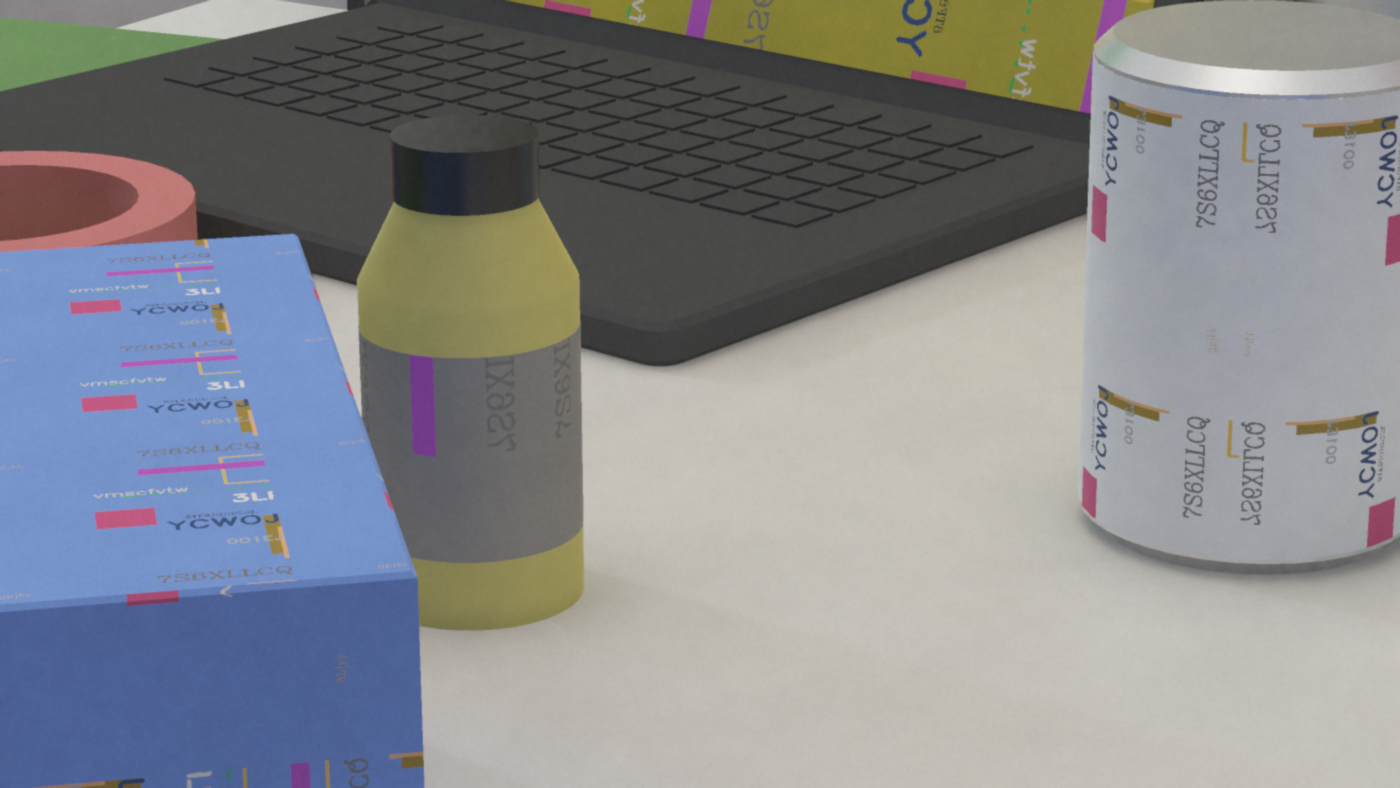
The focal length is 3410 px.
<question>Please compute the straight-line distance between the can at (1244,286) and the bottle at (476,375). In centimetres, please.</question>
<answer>15.9</answer>
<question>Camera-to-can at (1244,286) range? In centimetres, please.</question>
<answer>70.2</answer>
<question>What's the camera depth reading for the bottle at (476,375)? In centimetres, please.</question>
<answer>68.1</answer>
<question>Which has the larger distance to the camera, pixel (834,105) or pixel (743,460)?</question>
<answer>pixel (834,105)</answer>
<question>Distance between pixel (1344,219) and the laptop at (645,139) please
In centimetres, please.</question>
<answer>35.9</answer>
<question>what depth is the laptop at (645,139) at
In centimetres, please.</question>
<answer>102.3</answer>
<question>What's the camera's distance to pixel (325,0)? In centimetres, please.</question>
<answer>314.0</answer>
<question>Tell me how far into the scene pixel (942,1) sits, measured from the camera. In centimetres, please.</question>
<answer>105.2</answer>
